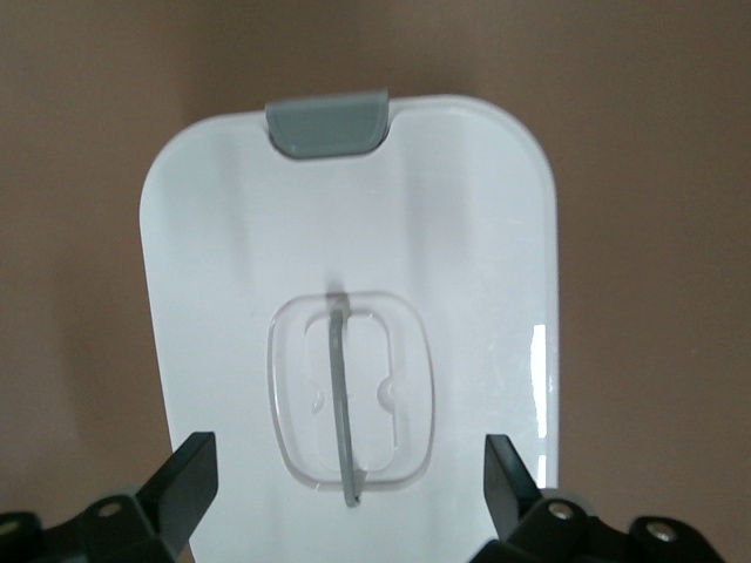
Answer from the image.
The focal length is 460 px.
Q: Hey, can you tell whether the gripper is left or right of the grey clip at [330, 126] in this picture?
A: right
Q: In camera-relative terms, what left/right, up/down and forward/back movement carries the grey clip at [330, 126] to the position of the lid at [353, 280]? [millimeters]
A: 11 to the right, 78 down, 21 forward
